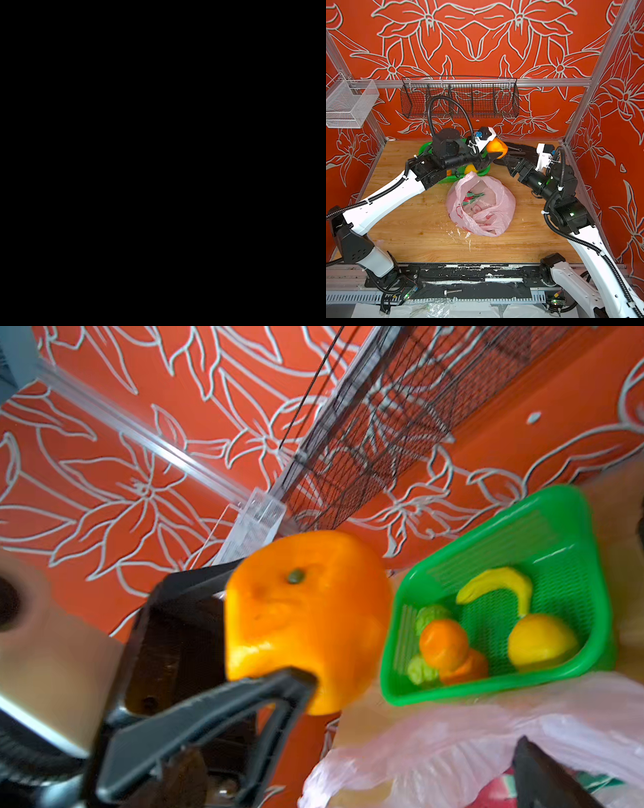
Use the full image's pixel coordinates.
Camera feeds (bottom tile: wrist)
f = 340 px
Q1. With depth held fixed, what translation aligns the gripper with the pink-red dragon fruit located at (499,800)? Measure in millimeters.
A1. Go 151 millimeters right and 280 millimeters down.

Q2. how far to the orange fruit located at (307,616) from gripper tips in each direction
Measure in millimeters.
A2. 17 millimeters left, 21 millimeters up and 36 millimeters forward, relative to the hand.

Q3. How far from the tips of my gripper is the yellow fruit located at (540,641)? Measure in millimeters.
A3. My estimate: 374 millimeters.

